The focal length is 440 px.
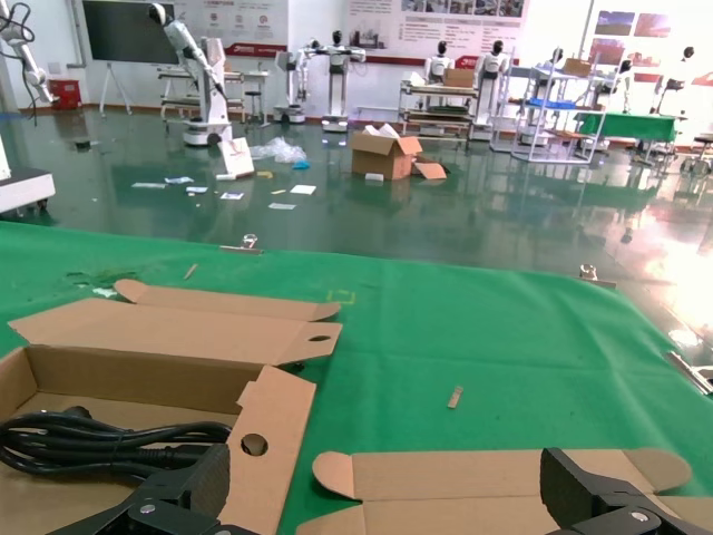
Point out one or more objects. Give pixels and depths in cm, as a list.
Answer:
- holed box (134, 378): 40.2 cm

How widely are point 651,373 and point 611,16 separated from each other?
588.2 centimetres

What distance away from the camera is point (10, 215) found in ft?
8.636

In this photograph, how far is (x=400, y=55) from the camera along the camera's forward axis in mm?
5401

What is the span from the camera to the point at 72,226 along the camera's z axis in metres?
2.754

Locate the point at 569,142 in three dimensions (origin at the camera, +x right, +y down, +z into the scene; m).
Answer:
(2.583, -1.570, 5.307)

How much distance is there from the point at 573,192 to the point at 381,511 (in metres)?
4.298

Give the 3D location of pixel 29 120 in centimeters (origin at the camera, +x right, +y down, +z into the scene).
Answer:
(-395.5, -179.4, 518.0)

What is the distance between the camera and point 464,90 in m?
5.017

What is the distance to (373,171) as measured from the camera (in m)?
4.161

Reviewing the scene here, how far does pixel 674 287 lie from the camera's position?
2.458 meters

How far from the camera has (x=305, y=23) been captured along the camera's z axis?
537.6 centimetres

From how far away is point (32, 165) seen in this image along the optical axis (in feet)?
12.323

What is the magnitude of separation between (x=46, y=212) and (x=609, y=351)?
3.427 metres

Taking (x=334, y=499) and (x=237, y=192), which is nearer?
(x=334, y=499)

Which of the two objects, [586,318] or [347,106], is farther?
[347,106]

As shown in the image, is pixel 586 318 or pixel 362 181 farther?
pixel 362 181

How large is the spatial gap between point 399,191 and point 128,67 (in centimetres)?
414.7
